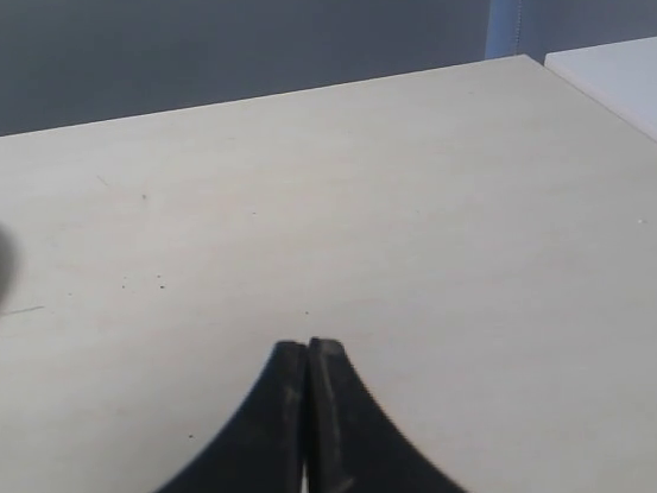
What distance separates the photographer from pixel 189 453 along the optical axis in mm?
302

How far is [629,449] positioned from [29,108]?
89.4cm

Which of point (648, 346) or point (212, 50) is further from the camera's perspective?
point (212, 50)

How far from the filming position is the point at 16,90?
859 mm

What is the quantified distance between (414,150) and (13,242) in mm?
342

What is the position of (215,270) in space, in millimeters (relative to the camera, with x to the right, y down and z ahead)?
(-80, 17, 415)

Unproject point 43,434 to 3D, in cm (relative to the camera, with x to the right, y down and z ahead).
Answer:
(-15.5, 10.2, 31.9)

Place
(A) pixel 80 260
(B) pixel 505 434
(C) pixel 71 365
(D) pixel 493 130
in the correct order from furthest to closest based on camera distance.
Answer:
1. (D) pixel 493 130
2. (A) pixel 80 260
3. (C) pixel 71 365
4. (B) pixel 505 434

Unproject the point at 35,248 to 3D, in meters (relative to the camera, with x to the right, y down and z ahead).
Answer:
(-0.230, 0.002, 0.456)

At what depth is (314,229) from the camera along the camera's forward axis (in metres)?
0.441

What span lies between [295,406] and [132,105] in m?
0.905

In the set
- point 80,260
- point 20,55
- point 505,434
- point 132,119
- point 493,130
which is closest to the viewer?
point 505,434

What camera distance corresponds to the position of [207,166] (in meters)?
0.533

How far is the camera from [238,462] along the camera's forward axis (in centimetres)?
7.4

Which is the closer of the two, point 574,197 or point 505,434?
point 505,434

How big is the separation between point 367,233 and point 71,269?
0.723 ft

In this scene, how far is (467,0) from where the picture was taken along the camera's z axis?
35.97 inches

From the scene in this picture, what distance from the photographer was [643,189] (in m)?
0.443

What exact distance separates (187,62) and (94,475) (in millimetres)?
717

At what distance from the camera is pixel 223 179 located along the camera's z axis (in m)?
0.511

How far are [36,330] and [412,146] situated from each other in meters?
0.336

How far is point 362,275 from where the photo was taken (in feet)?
1.298

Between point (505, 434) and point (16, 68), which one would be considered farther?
point (16, 68)
